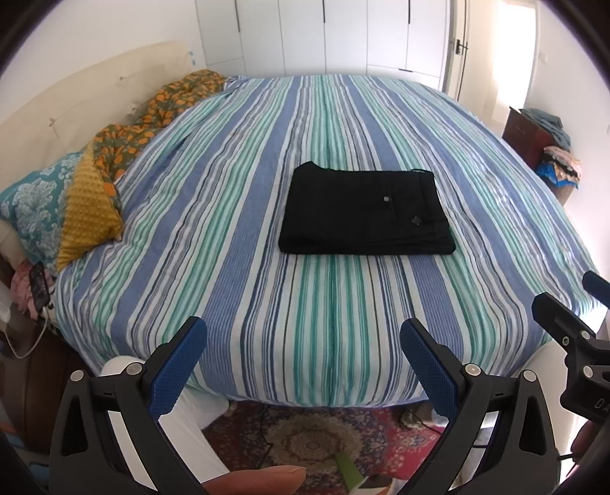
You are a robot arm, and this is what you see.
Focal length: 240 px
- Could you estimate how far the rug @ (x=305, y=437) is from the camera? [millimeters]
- approx. 557 mm
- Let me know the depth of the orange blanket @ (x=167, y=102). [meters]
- approx. 0.810 m
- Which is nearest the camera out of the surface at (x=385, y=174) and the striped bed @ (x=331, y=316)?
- the striped bed @ (x=331, y=316)
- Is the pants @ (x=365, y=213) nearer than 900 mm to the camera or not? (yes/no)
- yes
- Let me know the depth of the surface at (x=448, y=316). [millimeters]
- approx. 290 mm
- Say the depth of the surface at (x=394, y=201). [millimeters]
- approx. 405 mm
